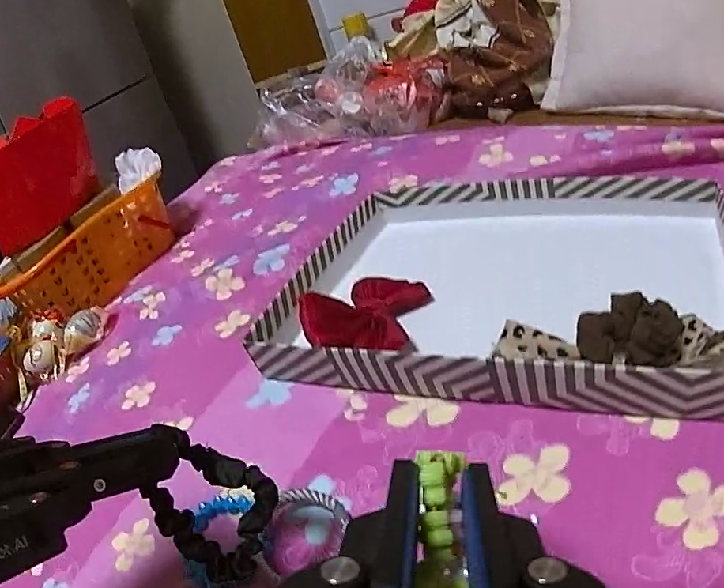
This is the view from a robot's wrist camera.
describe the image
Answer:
Two black gripper arms hold hair ties over a purple floral bedspread, with a striped tray of hair accessories ahead, an orange basket at left, and plastic bags and a pillow in the back.
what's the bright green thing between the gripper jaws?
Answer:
It looks like a green hair tie or scrunchie.
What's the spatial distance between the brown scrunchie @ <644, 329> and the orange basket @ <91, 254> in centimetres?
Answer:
68.2
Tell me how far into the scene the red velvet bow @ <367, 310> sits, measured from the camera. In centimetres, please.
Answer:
34.0
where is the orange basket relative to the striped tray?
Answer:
The orange basket is to the left of the striped tray.
